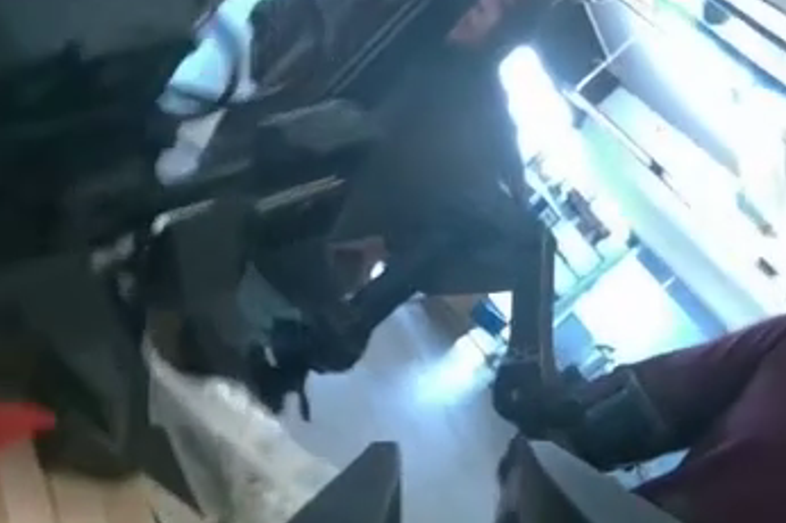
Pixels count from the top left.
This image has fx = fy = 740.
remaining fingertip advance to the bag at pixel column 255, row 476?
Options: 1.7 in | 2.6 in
2.6 in
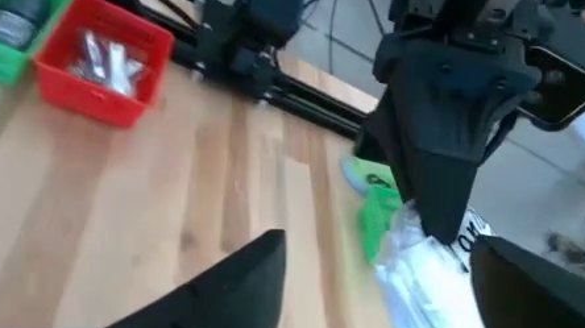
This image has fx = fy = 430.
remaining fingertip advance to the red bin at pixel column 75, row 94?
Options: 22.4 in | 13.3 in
13.3 in
